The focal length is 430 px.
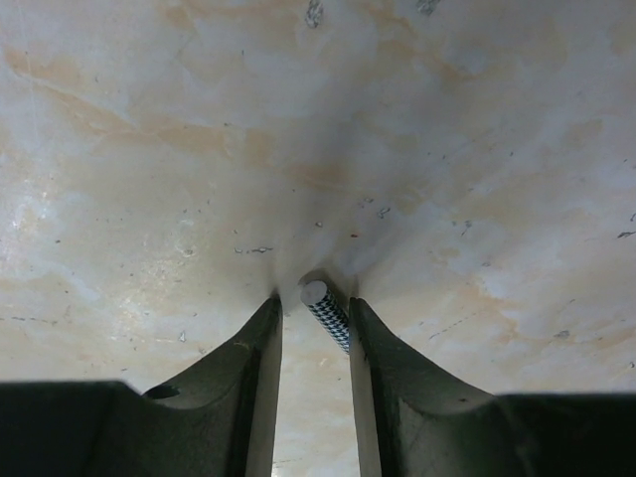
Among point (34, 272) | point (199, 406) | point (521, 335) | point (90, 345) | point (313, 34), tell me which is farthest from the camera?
point (521, 335)

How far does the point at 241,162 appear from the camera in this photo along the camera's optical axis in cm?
11.0

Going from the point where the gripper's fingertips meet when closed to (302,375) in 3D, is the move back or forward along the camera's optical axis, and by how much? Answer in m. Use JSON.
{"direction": "forward", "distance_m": 0.036}

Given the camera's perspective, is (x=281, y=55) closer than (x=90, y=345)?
Yes

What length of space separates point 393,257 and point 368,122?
5.1 cm

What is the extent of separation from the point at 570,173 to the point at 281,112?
0.279ft

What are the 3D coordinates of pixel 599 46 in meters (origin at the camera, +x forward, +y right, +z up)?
(0.098, 0.065, 0.044)

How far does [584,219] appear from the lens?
137 millimetres

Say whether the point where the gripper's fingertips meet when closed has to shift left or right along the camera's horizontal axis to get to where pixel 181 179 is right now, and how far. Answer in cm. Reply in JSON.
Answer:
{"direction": "left", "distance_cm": 3.4}

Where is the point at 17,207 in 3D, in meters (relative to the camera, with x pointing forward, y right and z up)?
(0.112, -0.080, 0.008)

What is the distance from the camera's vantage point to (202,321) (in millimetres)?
153

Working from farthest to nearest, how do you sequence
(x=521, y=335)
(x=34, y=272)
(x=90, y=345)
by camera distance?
(x=521, y=335) > (x=90, y=345) > (x=34, y=272)

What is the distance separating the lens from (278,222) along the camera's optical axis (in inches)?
4.91

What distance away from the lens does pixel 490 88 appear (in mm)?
103

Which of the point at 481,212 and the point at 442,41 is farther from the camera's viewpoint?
the point at 481,212

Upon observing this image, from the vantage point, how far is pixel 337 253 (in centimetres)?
13.6

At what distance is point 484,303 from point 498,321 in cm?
1.5

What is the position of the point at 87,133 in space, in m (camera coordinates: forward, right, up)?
(0.100, -0.054, 0.025)

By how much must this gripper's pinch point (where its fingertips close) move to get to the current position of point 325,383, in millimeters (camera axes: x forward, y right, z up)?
(42, 5, -45)

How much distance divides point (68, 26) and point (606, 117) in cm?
12.9

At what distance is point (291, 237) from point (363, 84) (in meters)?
0.050

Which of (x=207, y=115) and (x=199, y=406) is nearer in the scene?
(x=199, y=406)

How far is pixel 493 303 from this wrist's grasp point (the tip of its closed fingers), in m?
0.071

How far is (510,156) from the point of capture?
117 mm

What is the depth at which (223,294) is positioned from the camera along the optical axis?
144 millimetres

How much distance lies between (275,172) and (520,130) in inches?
2.55

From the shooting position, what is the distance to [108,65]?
0.090m
